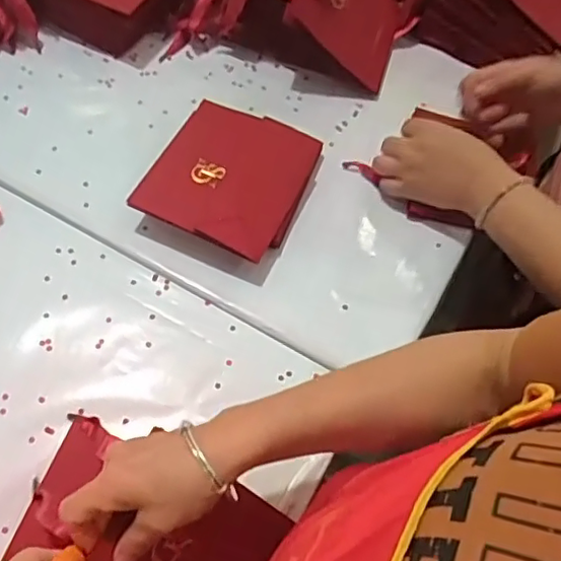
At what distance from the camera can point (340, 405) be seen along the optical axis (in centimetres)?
38.0

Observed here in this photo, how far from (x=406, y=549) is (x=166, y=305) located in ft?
1.250

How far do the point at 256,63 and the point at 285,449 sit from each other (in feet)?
1.688

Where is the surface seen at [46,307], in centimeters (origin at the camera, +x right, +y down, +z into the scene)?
(-22.2, 2.6, 54.0)

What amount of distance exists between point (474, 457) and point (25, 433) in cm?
38.6

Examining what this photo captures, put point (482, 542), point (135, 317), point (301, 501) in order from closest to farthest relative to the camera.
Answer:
1. point (482, 542)
2. point (301, 501)
3. point (135, 317)

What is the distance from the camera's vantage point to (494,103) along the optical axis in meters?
0.638

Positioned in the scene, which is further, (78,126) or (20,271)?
(78,126)

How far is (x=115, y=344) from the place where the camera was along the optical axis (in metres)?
0.531

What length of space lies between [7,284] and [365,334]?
34.5 centimetres

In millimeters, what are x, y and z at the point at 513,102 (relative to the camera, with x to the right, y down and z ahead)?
(232, -178, 638)

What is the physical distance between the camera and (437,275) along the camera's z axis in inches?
23.84

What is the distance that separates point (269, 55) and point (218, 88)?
80 millimetres

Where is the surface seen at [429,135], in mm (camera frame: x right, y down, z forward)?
(141, -139, 599)

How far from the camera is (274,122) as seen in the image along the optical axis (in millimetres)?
650

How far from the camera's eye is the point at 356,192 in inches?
25.48

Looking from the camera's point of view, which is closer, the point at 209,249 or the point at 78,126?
the point at 209,249

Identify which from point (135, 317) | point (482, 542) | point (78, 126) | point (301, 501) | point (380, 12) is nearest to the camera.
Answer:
point (482, 542)

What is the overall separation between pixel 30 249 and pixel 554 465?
0.508 meters

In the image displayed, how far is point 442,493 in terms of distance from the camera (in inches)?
8.79

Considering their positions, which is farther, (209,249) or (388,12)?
(388,12)

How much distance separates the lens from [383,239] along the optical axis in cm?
62.3

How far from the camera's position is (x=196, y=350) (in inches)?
21.31
